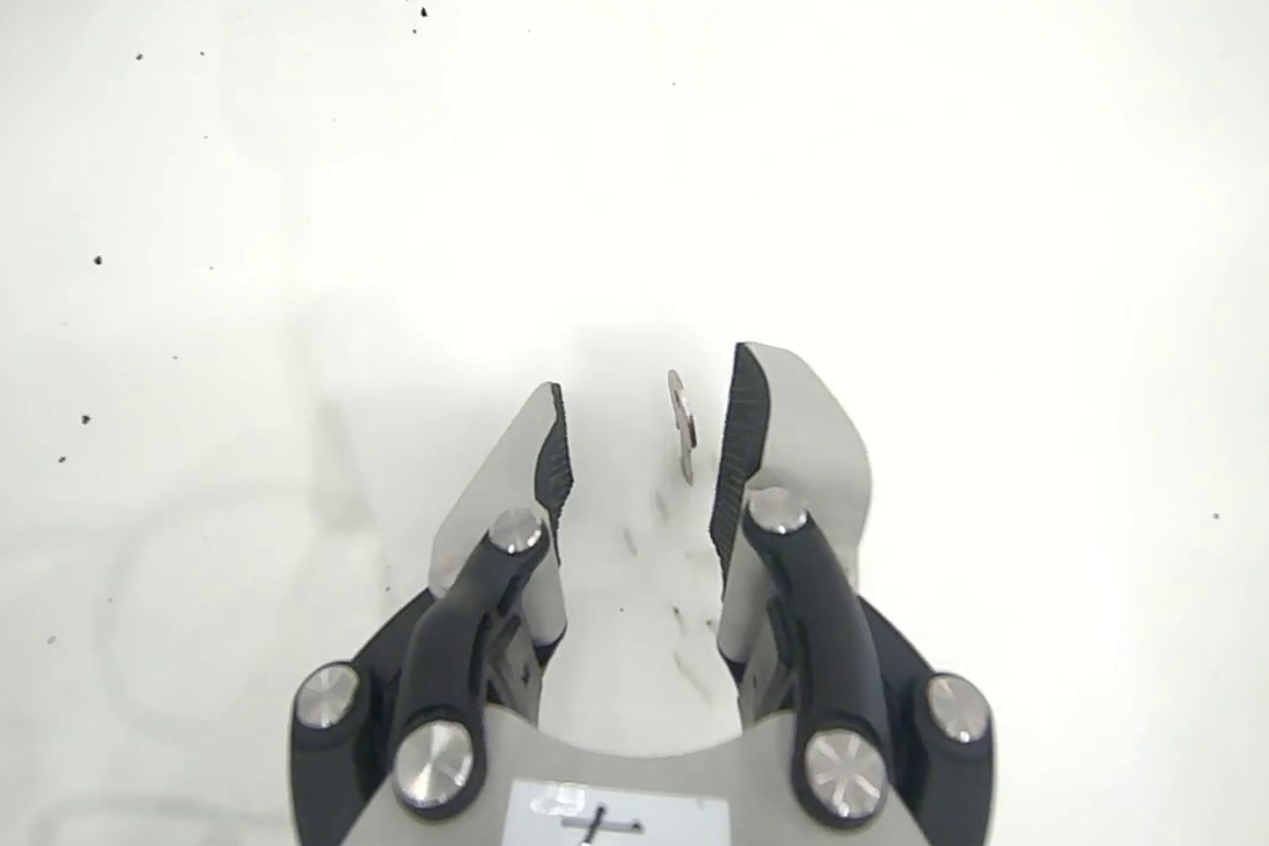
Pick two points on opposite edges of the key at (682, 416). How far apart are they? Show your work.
Physical size ≈ 3.0 cm
Edge pixels: (676, 371), (693, 482)
Apparent size = √((693 − 676)² + (482 − 371)²) = 112 px
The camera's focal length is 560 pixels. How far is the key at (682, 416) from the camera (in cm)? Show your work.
Depth = focal length × physical size ÷ apparent size = 560 × 3.0 ÷ 112 = 15.0 cm
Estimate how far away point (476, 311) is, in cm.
14.4
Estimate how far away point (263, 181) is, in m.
0.140
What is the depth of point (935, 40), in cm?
16.1
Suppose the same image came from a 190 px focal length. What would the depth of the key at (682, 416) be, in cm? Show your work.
Depth = focal length × physical size ÷ apparent size = 190 × 3.0 ÷ 112 = 5.1 cm
